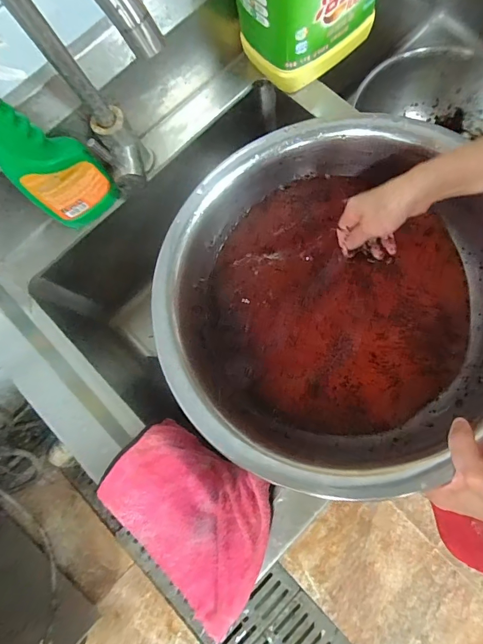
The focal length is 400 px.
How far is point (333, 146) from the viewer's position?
1.579 ft

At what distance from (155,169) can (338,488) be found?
0.52 metres

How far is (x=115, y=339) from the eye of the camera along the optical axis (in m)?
0.81

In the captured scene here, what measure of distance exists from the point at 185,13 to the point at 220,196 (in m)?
0.27

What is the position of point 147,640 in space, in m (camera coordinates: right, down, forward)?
(-0.268, 0.967, 1.314)

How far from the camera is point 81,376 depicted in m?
0.58

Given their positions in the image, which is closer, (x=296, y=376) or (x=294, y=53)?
(x=296, y=376)

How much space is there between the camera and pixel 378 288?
0.49m

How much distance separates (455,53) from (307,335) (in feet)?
2.29

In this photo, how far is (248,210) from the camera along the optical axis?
529 mm

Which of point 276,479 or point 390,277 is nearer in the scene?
point 276,479

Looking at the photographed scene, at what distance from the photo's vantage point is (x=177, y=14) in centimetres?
52.6

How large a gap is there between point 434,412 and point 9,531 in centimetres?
128.6

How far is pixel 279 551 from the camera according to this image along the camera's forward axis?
48.8 cm

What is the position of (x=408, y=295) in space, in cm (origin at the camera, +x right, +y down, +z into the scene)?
(21.7, -3.7, 48.1)

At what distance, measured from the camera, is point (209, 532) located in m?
0.50

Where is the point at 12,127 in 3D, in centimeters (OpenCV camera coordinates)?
(-23.8, -21.2, 44.8)

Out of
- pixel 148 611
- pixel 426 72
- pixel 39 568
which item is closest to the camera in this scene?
pixel 426 72

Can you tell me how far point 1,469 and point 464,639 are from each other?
1453 millimetres

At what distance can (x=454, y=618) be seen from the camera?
115.6 centimetres

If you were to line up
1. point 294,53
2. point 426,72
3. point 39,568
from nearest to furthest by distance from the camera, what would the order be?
point 294,53 → point 426,72 → point 39,568

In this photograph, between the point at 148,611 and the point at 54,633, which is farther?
the point at 148,611

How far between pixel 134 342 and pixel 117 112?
45.1cm
